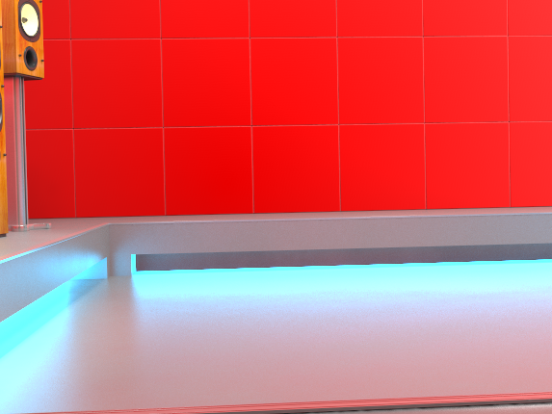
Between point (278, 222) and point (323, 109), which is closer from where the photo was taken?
point (278, 222)

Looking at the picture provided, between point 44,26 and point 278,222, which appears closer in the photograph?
point 278,222

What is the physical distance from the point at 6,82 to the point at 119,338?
1618 millimetres

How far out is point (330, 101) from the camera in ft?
16.0

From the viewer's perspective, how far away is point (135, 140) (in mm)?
4831

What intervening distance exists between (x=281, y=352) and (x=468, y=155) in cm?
308

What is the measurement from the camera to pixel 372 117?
4907mm

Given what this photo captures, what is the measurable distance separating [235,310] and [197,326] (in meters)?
0.32

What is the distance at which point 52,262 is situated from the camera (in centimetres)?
274

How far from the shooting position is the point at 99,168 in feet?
15.8

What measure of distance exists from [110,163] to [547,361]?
3.31 meters

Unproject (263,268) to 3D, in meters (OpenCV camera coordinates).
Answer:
(-0.06, 0.31, 4.27)

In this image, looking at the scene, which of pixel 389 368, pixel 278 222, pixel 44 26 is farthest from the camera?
pixel 44 26

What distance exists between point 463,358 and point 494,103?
10.4 ft

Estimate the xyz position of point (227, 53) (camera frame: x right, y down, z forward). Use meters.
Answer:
(-0.27, -0.87, 4.85)

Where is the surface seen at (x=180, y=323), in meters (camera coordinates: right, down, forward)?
(-0.29, 0.36, 2.63)

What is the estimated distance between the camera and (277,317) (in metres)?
2.71

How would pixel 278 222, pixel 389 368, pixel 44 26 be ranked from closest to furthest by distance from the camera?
1. pixel 389 368
2. pixel 278 222
3. pixel 44 26

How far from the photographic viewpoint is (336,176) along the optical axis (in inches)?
193

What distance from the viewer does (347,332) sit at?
241 cm

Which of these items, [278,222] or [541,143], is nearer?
[278,222]

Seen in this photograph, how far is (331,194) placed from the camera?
193 inches

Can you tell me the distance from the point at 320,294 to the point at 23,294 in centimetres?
124
